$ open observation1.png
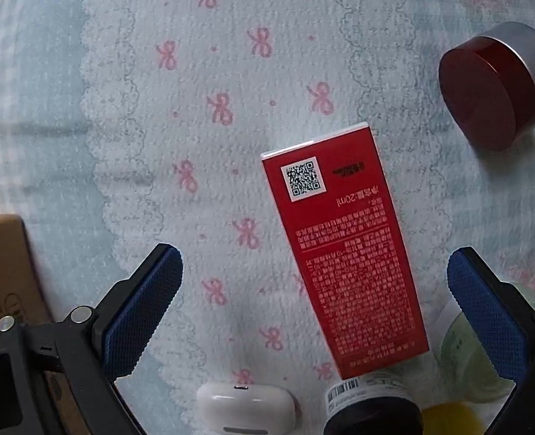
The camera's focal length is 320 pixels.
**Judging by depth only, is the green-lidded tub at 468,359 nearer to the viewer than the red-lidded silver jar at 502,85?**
no

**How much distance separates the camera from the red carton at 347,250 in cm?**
The red carton at 347,250 is at a depth of 11.2 cm.

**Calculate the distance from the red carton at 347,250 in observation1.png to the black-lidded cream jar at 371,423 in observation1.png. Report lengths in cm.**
In the real scene, the red carton at 347,250 in observation1.png and the black-lidded cream jar at 371,423 in observation1.png are separated by 9.3 cm, point to point.

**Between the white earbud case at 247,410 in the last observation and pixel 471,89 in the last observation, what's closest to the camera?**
Comparing the white earbud case at 247,410 in the last observation and pixel 471,89 in the last observation, the smaller distance from the camera belongs to pixel 471,89 in the last observation.

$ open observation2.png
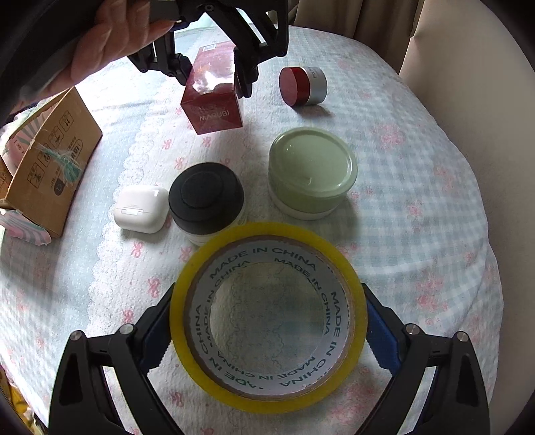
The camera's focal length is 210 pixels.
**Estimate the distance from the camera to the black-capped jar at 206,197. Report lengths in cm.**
The black-capped jar at 206,197 is at a depth of 12.0 cm.

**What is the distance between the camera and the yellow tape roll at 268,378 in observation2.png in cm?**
Seen from the camera, the yellow tape roll at 268,378 in observation2.png lies at a depth of 8.4 cm.

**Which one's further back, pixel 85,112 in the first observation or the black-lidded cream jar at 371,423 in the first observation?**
Comparing the black-lidded cream jar at 371,423 in the first observation and pixel 85,112 in the first observation, the more distant object is pixel 85,112 in the first observation.

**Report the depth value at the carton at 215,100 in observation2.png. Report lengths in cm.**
The distance from the camera to the carton at 215,100 in observation2.png comes out to 11.5 cm.

